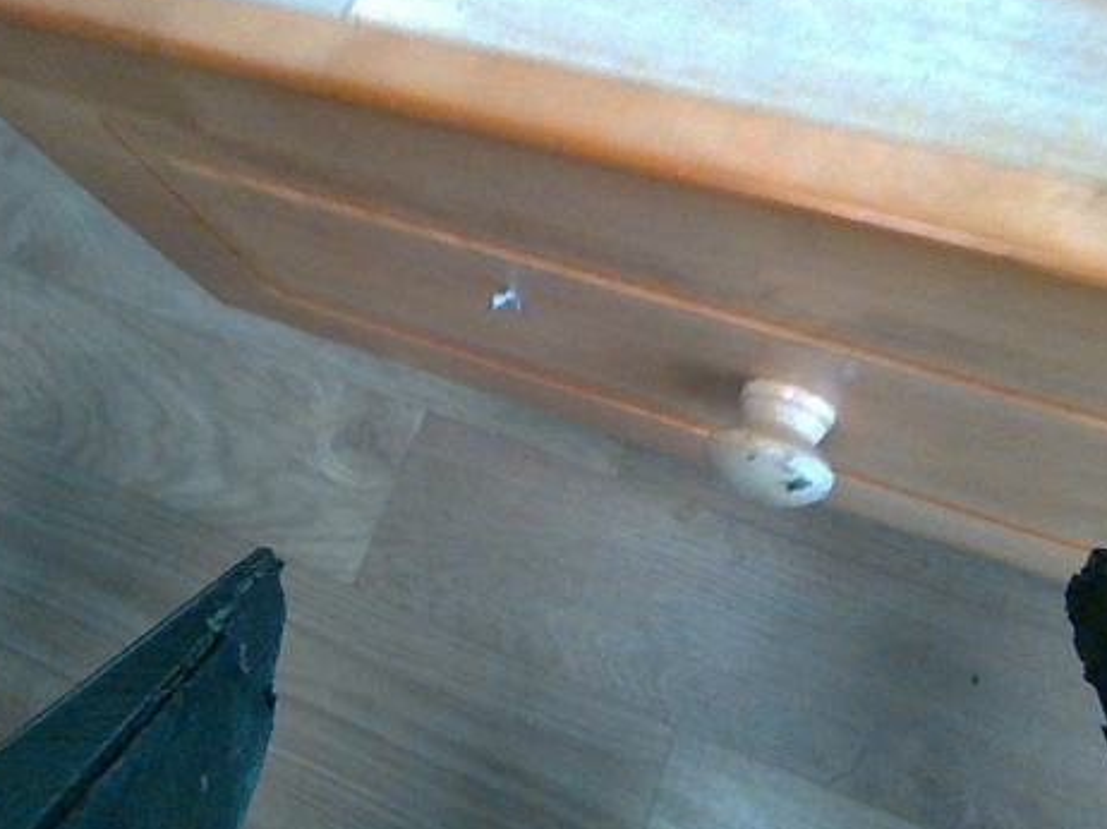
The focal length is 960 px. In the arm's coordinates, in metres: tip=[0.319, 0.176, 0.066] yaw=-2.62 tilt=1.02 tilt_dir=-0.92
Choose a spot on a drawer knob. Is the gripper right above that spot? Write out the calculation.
Drawer knob: pixel (770, 461)
Going straight down, the gripper lands at: (756, 793)
Error right in the image ≈ 0.013 m
Error up in the image ≈ 0.037 m
Image right, in the arm's axes = (cos(yaw), sin(yaw)) = (cos(-2.62), sin(-2.62)) = (-0.867, -0.498)
Image up, in the arm's axes = (-sin(yaw), cos(yaw)) = (0.498, -0.867)
Move = error right × image right + error up × image up = 0.013 × (-0.867, -0.498) + 0.037 × (0.498, -0.867) = (0.007, -0.039) m
New position = tip + move = (0.319, 0.176) + (0.007, -0.039) = (0.326, 0.137) m
Distance to move = √(0.007² + (-0.039)²) = 0.040 m
Lined up (within 0.02 m)? 0.040 ≥ 0.02, so no
